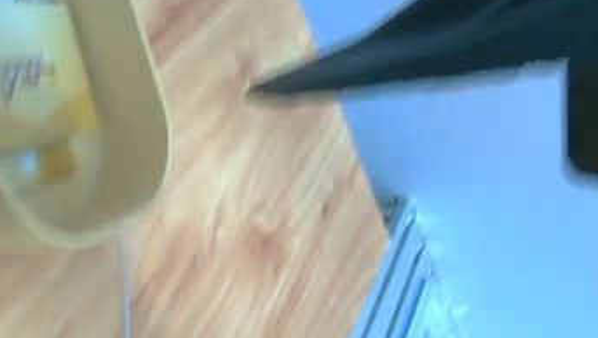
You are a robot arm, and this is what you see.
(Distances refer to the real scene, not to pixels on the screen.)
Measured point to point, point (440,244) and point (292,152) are 26cm apart.
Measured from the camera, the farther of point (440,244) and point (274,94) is point (440,244).
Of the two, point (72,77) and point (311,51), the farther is point (311,51).
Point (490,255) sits 70cm from the camera.
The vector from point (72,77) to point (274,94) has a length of 18cm.
